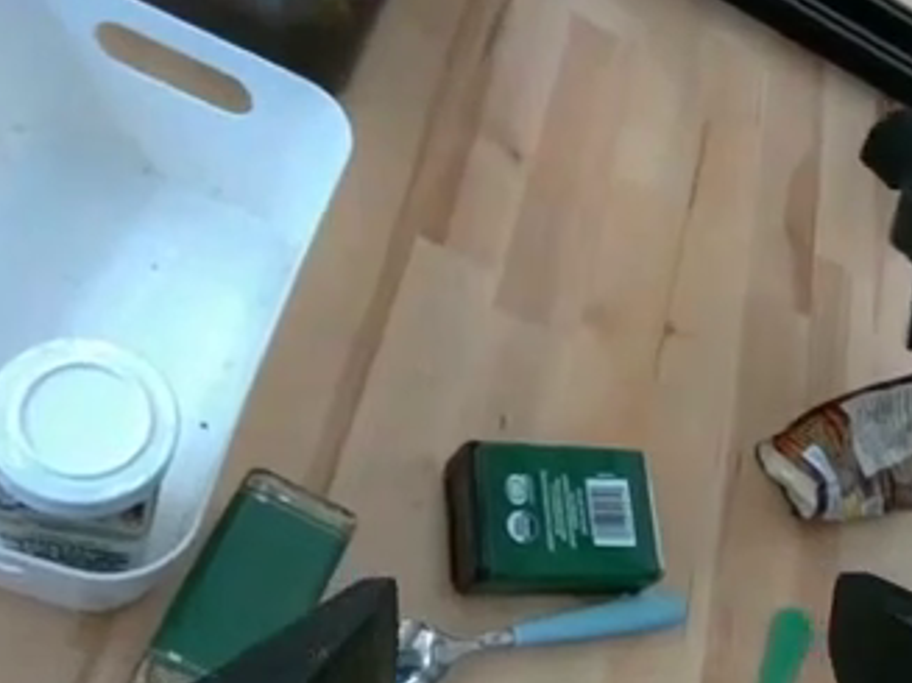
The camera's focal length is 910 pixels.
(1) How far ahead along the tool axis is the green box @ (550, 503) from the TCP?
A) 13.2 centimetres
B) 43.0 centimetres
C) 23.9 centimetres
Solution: C) 23.9 centimetres
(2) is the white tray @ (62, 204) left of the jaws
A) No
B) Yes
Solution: B) Yes
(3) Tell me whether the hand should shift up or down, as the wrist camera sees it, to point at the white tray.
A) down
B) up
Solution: B) up
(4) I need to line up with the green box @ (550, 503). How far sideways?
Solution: 0.6 centimetres to the left
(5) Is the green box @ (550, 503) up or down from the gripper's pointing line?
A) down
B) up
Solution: A) down
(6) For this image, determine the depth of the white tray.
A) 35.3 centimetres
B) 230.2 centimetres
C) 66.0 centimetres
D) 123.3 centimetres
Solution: A) 35.3 centimetres
